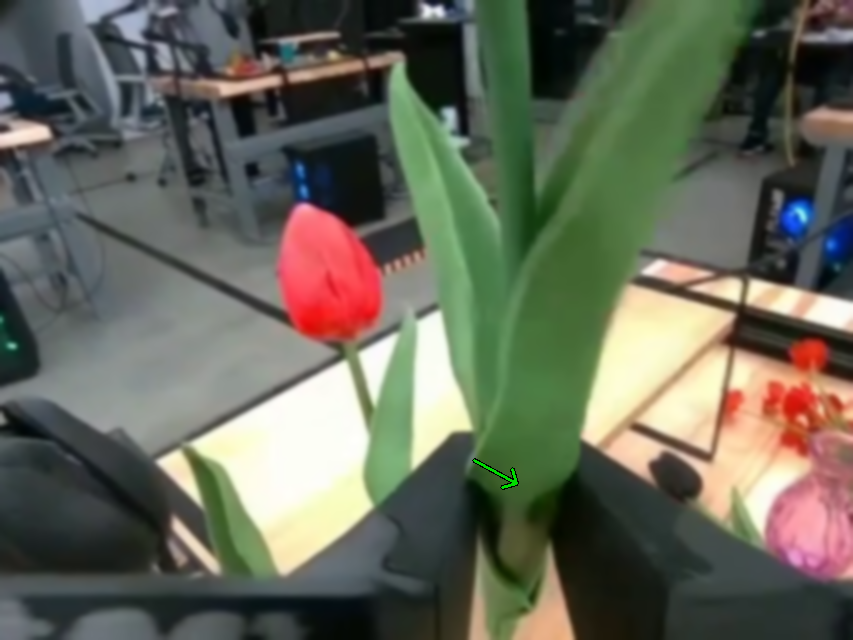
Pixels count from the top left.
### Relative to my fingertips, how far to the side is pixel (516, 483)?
left: 0.2 cm

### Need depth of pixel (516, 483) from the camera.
9.1 cm

